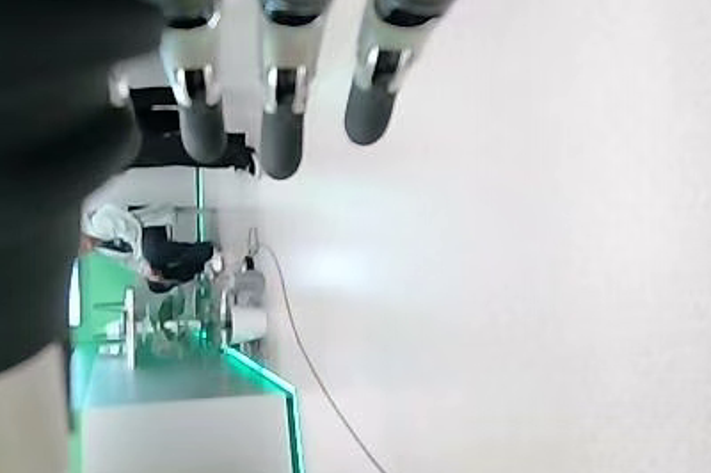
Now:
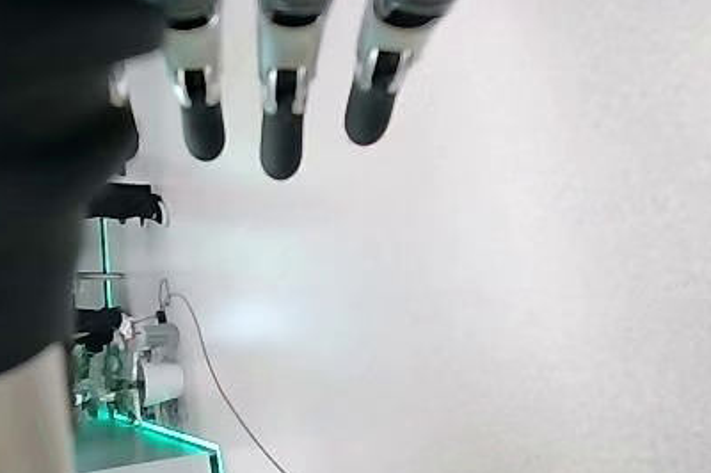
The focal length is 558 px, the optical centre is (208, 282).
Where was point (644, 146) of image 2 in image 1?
[696, 250]
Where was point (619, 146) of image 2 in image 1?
[675, 242]
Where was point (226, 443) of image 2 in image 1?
[300, 387]
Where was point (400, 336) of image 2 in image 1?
[464, 346]
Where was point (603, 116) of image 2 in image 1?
[667, 210]
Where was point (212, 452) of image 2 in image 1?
[288, 393]
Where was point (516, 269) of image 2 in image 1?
[571, 319]
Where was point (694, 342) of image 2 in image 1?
[702, 426]
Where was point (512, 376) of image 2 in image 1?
[554, 408]
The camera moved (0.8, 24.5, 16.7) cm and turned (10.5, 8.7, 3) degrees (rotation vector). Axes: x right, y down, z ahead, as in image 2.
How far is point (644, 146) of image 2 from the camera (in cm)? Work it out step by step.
In image 1: (696, 250)
Lens distortion: small
Corrected for the turn = (696, 250) rotated by (-10.5, -8.7, -3) degrees = (564, 330)
Parallax in y = 330 - 146 = 184 px
Pixels from centre = 330 - 282 = 48 px
Depth = (focal length · move down - pixels from centre · move ahead) / parallax = (558 · 24.5 - 48 · 16.7) / 184 = (13671 - 801.6) / 184 = 12869.4 / 184 = 69.9 cm
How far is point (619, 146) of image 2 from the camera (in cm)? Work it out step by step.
In image 1: (675, 242)
Lens distortion: small
Corrected for the turn = (675, 242) rotated by (-10.5, -8.7, -3) degrees = (546, 324)
Parallax in y = 324 - 146 = 178 px
Pixels from centre = 324 - 282 = 42 px
Depth = (focal length · move down - pixels from centre · move ahead) / parallax = (558 · 24.5 - 42 · 16.7) / 178 = (13671 - 701.4) / 178 = 12969.6 / 178 = 72.9 cm
